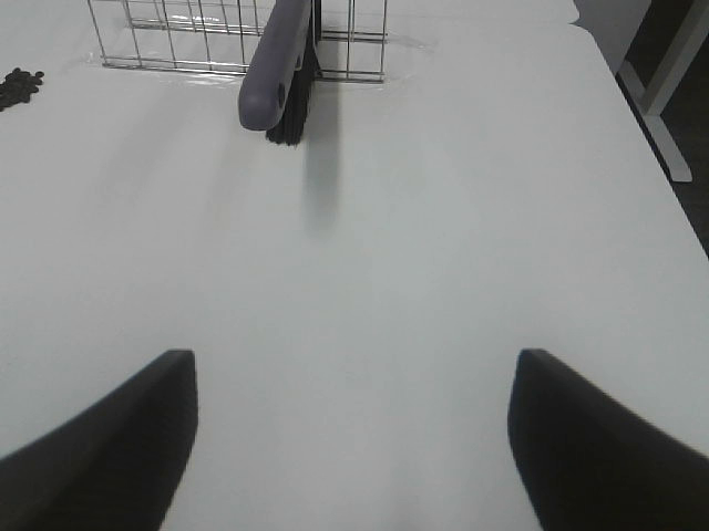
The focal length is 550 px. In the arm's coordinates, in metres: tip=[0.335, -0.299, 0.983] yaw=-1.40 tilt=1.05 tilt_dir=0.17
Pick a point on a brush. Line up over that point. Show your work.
Brush: pixel (274, 94)
Where the gripper would land: below the image
Gap right in the image ≈ -0.048 m
Gap up in the image ≈ 0.254 m
Image right, in the arm's axes = (cos(yaw), sin(yaw)) = (cos(-1.40), sin(-1.40)) = (0.170, -0.985)
Image up, in the arm's axes = (-sin(yaw), cos(yaw)) = (0.985, 0.170)
Move = gap right · image right + gap up · image up = -0.048 · (0.170, -0.985) + 0.254 · (0.985, 0.170) = (0.242, 0.090) m
Target = tip + move = (0.335, -0.299) + (0.242, 0.090) = (0.577, -0.209) m
Length of the move = √(0.242² + 0.090²) = 0.258 m
Already lined up (within 0.02 m)? 0.258 ≥ 0.02, so no
